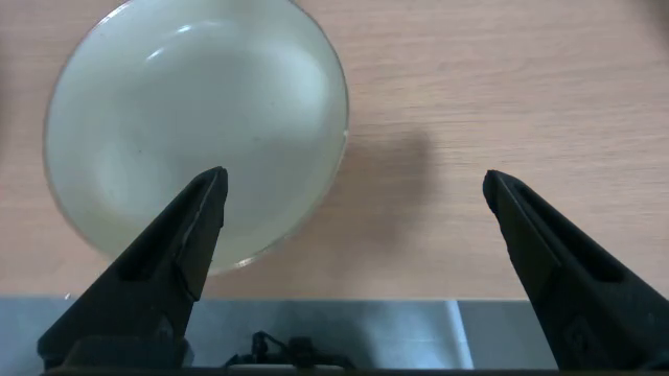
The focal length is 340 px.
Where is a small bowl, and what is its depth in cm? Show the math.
Pixel: (199, 136)
Edge pixels: (44, 137), (346, 137)
Size in pixels = 346 - 44 = 302 px
Actual size ≈ 15.5 cm
Depth = focal length · actual size / size in pixels = 340 · 15.5 / 302 = 17.5 cm
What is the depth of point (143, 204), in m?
0.183
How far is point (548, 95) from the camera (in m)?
0.180
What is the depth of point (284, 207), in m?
0.176
